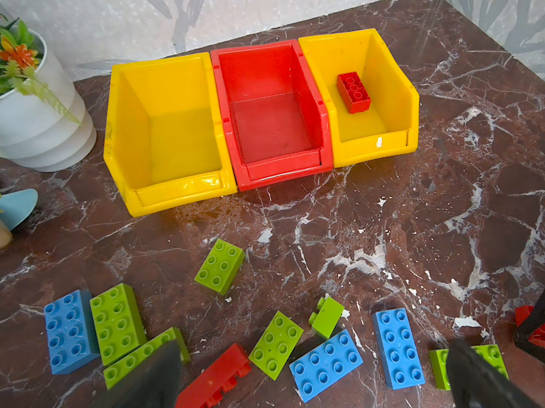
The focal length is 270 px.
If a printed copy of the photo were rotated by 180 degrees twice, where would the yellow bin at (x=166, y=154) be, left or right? left
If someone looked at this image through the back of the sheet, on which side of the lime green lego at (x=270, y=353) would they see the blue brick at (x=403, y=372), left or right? left
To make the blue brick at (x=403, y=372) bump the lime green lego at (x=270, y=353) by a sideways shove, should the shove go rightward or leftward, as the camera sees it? leftward
